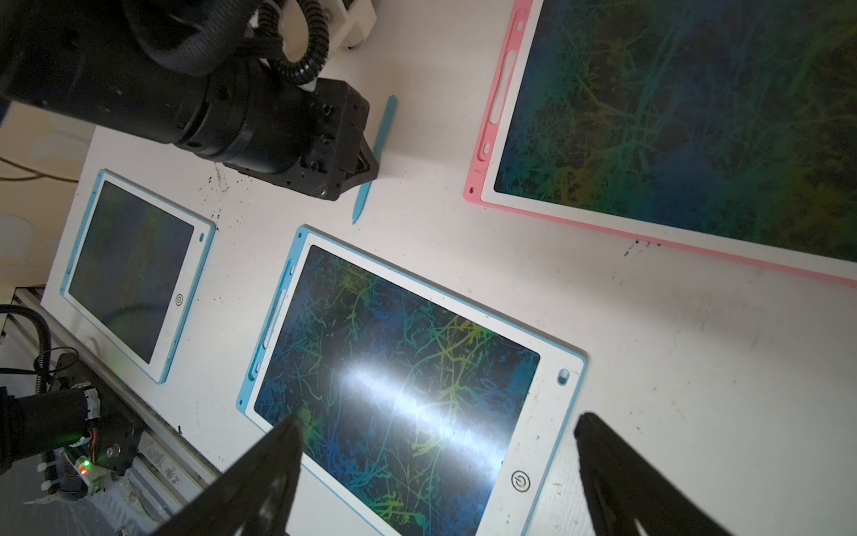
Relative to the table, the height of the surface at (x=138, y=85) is 16.4 centimetres.
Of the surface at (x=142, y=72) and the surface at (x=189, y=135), the surface at (x=142, y=72) is higher.
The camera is 23.6 centimetres above the table.
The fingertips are 14.1 centimetres off the table.
